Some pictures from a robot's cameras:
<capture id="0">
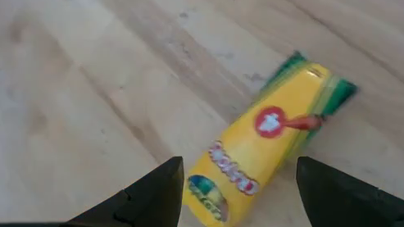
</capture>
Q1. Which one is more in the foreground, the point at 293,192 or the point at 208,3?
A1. point at 293,192

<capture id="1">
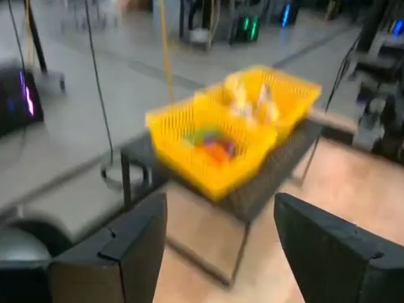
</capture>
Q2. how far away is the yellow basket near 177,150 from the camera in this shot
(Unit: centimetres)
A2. 34.2

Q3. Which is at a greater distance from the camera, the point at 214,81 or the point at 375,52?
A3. point at 214,81

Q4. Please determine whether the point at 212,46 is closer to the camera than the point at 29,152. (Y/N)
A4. N

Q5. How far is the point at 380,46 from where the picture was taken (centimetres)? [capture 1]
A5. 102.5

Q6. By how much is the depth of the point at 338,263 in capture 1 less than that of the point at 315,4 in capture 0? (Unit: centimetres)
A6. 6.8

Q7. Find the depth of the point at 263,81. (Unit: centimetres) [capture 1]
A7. 58.2

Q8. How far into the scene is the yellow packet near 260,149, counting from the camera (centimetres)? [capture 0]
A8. 11.3

